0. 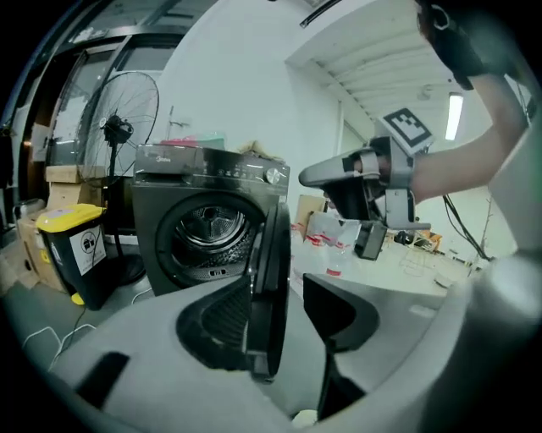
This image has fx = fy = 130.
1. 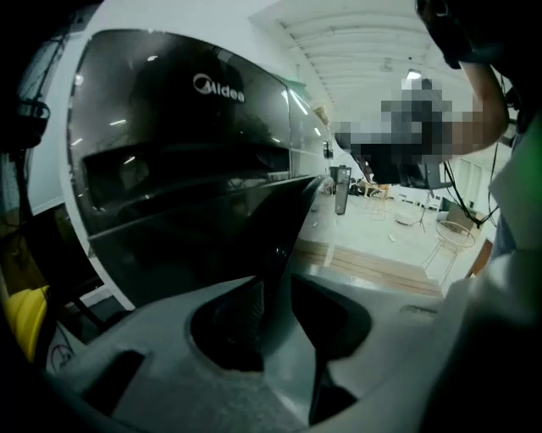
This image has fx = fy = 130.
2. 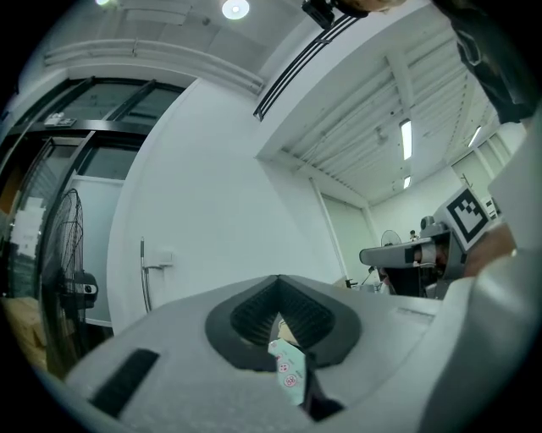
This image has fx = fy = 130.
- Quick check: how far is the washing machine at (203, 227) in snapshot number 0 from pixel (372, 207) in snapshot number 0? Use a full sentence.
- The distance of the washing machine at (203, 227) in snapshot number 0 from pixel (372, 207) in snapshot number 0 is about 975 mm.
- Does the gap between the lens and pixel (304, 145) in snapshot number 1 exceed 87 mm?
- Yes.
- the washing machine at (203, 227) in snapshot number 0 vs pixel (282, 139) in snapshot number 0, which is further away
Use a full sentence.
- Looking at the washing machine at (203, 227) in snapshot number 0 and pixel (282, 139) in snapshot number 0, the one further back is pixel (282, 139) in snapshot number 0.
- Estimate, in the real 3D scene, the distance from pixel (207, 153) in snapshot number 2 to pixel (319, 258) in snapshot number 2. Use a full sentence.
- The distance from pixel (207, 153) in snapshot number 2 to pixel (319, 258) in snapshot number 2 is 1687 mm.
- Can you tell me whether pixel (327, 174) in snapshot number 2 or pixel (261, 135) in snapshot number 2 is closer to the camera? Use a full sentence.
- Weighing pixel (327, 174) in snapshot number 2 against pixel (261, 135) in snapshot number 2 for camera distance, the nearer is pixel (261, 135) in snapshot number 2.
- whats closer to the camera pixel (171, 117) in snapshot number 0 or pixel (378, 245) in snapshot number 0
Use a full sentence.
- The nearer to the camera, of pixel (171, 117) in snapshot number 0 and pixel (378, 245) in snapshot number 0, is pixel (171, 117) in snapshot number 0.
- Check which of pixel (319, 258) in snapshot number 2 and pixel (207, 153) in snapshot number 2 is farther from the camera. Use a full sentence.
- When pixel (319, 258) in snapshot number 2 and pixel (207, 153) in snapshot number 2 are compared by camera distance, the farther is pixel (319, 258) in snapshot number 2.
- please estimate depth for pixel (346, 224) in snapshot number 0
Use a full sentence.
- The camera's distance to pixel (346, 224) in snapshot number 0 comes out to 1346 mm.
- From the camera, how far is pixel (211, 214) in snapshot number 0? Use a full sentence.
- The camera is separated from pixel (211, 214) in snapshot number 0 by 883 mm.
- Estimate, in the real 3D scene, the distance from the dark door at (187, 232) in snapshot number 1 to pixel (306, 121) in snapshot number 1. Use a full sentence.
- The distance separating the dark door at (187, 232) in snapshot number 1 and pixel (306, 121) in snapshot number 1 is roughly 250 mm.
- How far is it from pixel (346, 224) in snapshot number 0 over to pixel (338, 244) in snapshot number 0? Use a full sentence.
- A string stretched from pixel (346, 224) in snapshot number 0 to pixel (338, 244) in snapshot number 0 would measure 341 mm.
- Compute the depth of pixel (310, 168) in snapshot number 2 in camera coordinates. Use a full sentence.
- Pixel (310, 168) in snapshot number 2 lies at roughly 2195 mm from the camera.
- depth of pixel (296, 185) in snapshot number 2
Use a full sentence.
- From where the picture was taken, pixel (296, 185) in snapshot number 2 is about 1819 mm away.
